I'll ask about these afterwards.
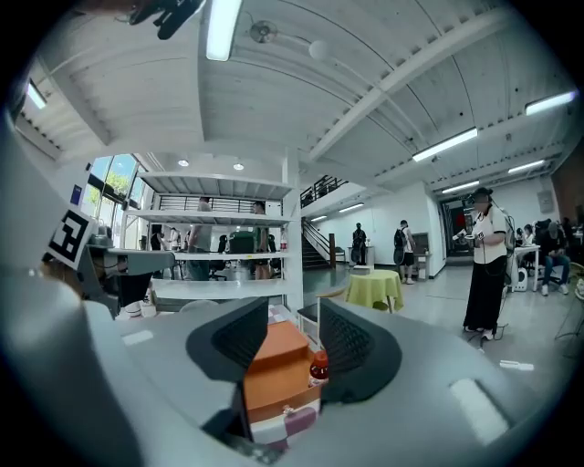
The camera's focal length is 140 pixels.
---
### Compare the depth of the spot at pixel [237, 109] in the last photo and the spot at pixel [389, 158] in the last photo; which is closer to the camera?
The spot at pixel [237, 109] in the last photo.

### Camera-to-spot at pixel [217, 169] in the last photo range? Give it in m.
6.16 metres.

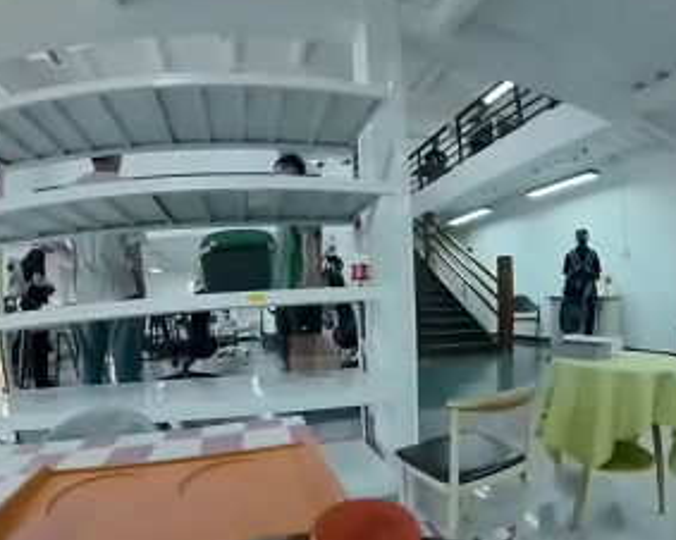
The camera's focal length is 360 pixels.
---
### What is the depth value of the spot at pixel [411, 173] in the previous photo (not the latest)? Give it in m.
2.76 metres.

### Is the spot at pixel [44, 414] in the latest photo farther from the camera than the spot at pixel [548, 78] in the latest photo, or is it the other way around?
The spot at pixel [548, 78] in the latest photo.

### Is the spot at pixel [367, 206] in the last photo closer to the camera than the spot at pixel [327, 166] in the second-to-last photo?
Yep.

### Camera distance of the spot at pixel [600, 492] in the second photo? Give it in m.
1.27 metres.

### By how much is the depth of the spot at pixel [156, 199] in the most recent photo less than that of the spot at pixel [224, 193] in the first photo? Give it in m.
0.40 metres.

